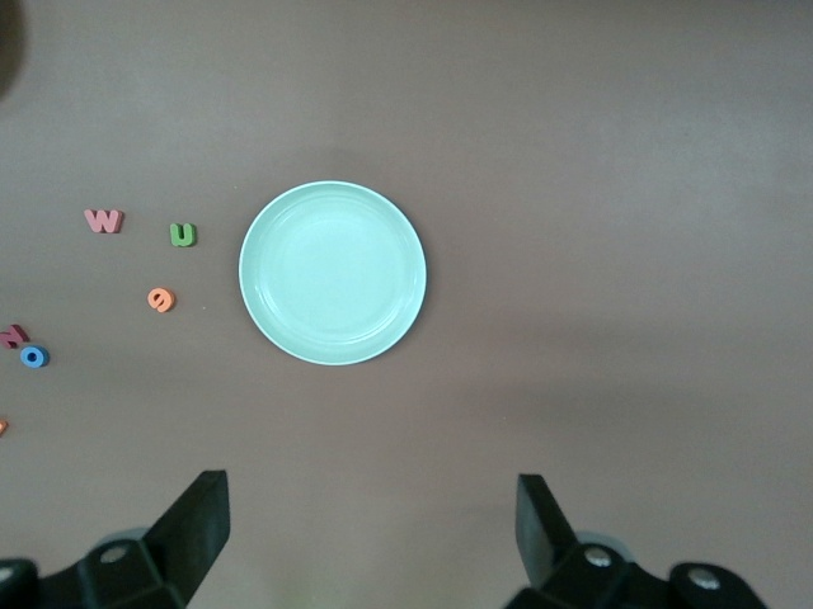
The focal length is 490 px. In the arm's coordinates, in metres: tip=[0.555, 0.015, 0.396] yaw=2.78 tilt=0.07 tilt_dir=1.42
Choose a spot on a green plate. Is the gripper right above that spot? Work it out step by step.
Green plate: at (333, 272)
Spot straight below the gripper: (391, 297)
Offset right in the image ≈ -0.064 m
Offset up in the image ≈ 0.029 m
Image right, in the arm's axes = (cos(yaw), sin(yaw)) = (cos(2.78), sin(2.78)) = (-0.935, 0.354)
Image up, in the arm's axes = (-sin(yaw), cos(yaw)) = (-0.354, -0.935)
Move = offset right · image right + offset up · image up = -0.064 · (-0.935, 0.354) + 0.029 · (-0.354, -0.935) = (0.050, -0.050) m
Goal = tip + move = (0.555, 0.015) + (0.050, -0.050) = (0.605, -0.035) m
Length of the move = √(0.050² + (-0.050)²) = 0.071 m
Lined up (within 0.02 m)? 0.071 ≥ 0.02, so no
